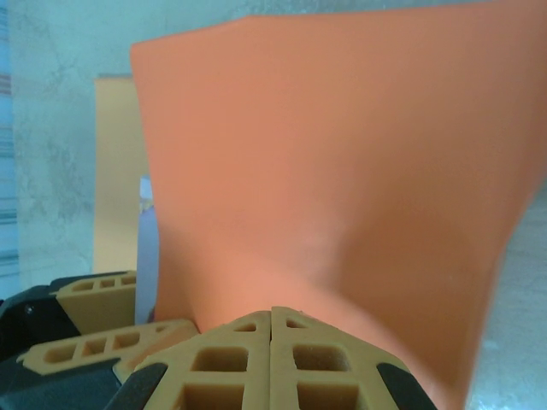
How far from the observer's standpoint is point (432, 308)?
0.433 feet

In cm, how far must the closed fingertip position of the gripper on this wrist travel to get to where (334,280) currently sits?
5.6

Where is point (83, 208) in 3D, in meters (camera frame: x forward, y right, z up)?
(0.382, -0.215, -0.007)

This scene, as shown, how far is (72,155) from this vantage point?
0.393 meters

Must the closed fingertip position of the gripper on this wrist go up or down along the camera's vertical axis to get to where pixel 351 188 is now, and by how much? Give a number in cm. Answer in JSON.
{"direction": "up", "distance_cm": 4.0}

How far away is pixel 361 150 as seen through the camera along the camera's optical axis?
0.133 meters

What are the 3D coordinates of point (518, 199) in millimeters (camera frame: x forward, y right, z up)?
(123, 91, 1)

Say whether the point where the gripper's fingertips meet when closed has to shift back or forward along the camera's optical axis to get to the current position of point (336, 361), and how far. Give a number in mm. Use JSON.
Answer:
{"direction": "back", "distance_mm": 22}

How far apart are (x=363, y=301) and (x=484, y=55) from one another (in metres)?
0.101

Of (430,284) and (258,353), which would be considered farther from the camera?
(430,284)

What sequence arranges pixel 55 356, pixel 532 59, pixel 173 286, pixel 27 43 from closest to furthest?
pixel 532 59
pixel 55 356
pixel 173 286
pixel 27 43

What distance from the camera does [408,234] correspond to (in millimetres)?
132

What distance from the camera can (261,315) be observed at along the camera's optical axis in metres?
0.086

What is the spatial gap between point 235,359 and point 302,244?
0.254 feet

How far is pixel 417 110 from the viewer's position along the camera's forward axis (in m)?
0.124

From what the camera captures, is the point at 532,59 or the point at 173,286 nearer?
the point at 532,59

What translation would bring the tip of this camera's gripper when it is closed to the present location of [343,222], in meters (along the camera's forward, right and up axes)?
(0.046, 0.029, 0.026)

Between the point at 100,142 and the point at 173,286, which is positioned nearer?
the point at 173,286

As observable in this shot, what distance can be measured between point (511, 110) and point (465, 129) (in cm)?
1.4

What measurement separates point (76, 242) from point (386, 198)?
1.288 ft

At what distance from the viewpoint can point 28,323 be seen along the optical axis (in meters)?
0.167

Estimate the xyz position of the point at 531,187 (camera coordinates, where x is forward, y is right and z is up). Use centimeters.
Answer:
(12.3, 9.6, 0.6)

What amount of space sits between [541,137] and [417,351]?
9.2 centimetres

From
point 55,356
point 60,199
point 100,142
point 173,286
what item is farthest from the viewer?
point 60,199

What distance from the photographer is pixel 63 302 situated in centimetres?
17.2

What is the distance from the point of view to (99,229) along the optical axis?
36.0 cm

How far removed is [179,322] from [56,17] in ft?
1.397
